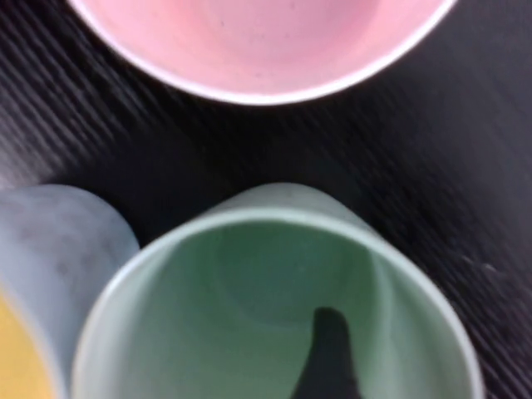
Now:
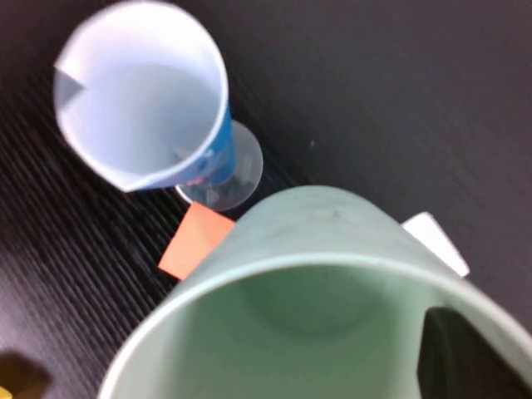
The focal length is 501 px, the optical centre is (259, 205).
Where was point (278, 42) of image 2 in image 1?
out of view
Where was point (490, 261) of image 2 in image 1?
out of view
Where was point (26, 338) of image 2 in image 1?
out of view
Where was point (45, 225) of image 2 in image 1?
out of view
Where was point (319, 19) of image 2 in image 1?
out of view
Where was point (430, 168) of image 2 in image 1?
out of view
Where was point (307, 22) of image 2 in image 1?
out of view
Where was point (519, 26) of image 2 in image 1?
out of view
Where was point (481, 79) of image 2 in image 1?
out of view
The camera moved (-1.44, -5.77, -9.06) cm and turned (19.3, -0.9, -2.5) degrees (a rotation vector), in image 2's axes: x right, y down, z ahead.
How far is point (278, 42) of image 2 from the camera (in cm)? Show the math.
Match in image 1: out of view, so can't triangulate
Depth ≈ 28.2 cm
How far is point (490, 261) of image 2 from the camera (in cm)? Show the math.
Match in image 1: out of view, so can't triangulate
Depth ≈ 25.6 cm
